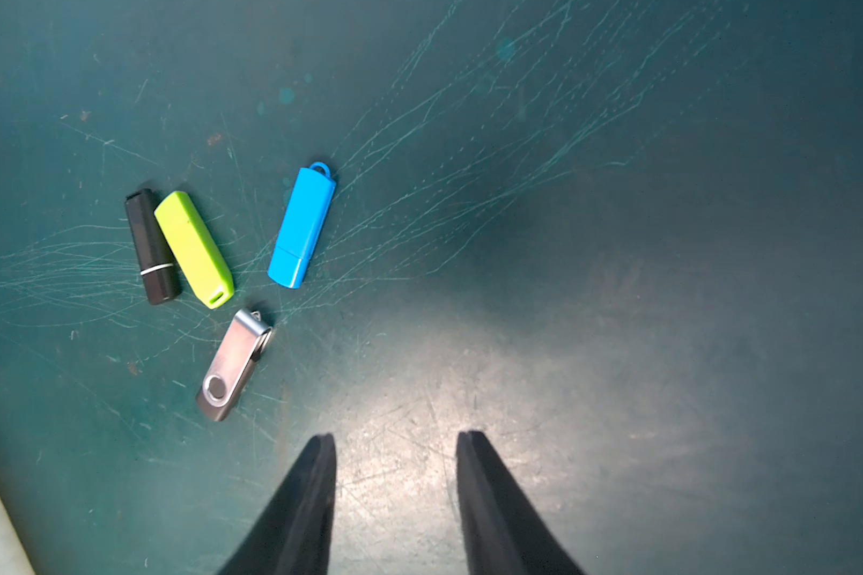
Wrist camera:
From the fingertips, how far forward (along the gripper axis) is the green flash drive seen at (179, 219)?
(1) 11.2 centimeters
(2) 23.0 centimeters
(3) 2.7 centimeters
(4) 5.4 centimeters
(1) 11.2 centimeters

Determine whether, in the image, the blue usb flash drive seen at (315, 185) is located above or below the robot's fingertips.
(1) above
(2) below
(1) above

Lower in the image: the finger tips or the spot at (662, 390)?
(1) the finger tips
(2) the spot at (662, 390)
(1) the finger tips

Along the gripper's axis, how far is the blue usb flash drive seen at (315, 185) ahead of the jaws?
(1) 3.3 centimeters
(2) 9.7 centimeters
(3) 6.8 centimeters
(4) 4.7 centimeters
(2) 9.7 centimeters

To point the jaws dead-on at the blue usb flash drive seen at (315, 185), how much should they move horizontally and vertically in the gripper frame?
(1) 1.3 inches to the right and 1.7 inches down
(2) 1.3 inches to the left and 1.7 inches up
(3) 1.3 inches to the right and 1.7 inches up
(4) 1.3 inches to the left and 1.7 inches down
(2) 1.3 inches to the left and 1.7 inches up

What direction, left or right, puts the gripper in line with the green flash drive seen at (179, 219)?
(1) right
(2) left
(2) left

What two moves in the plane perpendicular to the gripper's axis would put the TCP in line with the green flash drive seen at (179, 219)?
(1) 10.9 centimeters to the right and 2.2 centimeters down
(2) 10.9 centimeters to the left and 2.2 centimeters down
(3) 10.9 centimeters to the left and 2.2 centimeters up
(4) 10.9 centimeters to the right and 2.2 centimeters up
(3) 10.9 centimeters to the left and 2.2 centimeters up

